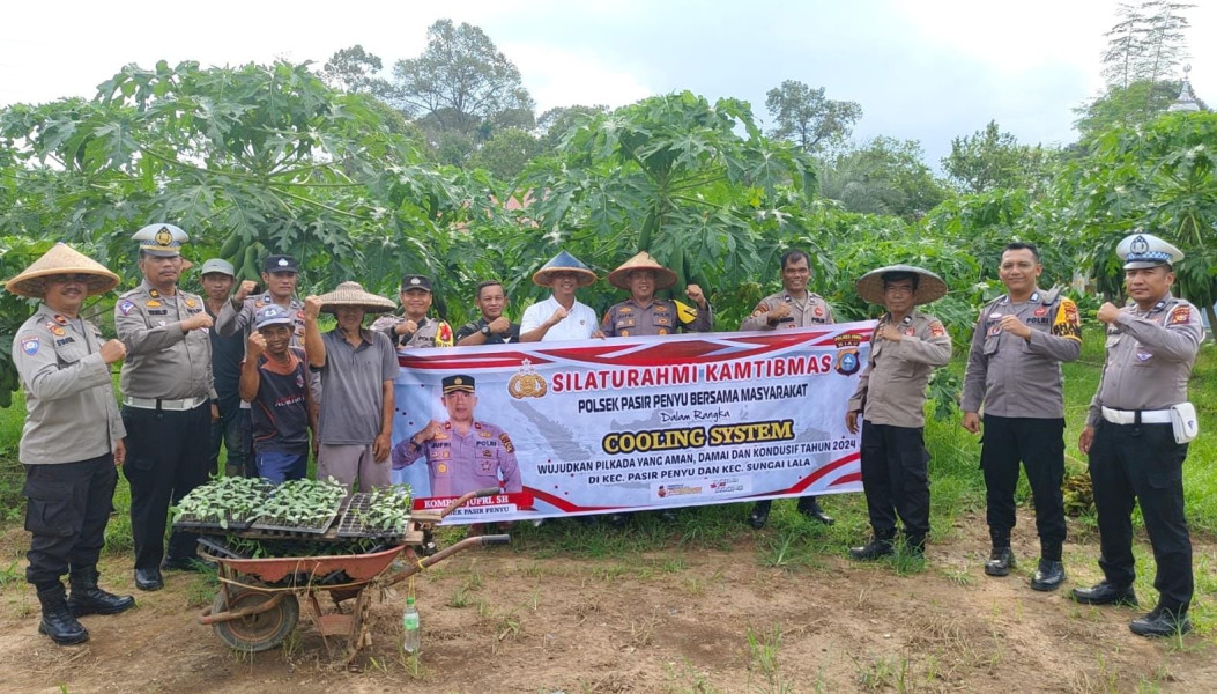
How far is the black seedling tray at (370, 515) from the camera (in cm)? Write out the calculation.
Edges: (339, 512), (412, 512)
Physical size ~ 31.8 cm
Size in the image = 412 - 339 = 73 px
Focal length ~ 860 px
Depth = focal length * physical size / size in the image = 860 * 31.8 / 73 = 374.6 cm
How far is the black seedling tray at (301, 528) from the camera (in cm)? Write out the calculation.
Edges: (250, 527), (333, 523)
Physical size ~ 36.4 cm
Size in the image = sqrt((333 - 250)**2 + (527 - 523)**2) = 83 px
Depth = focal length * physical size / size in the image = 860 * 36.4 / 83 = 377.2 cm
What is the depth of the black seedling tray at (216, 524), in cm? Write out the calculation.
Edges: (172, 524), (251, 526)
Physical size ~ 34.7 cm
Size in the image = sqrt((251 - 172)**2 + (526 - 524)**2) = 79 px
Depth = focal length * physical size / size in the image = 860 * 34.7 / 79 = 377.7 cm
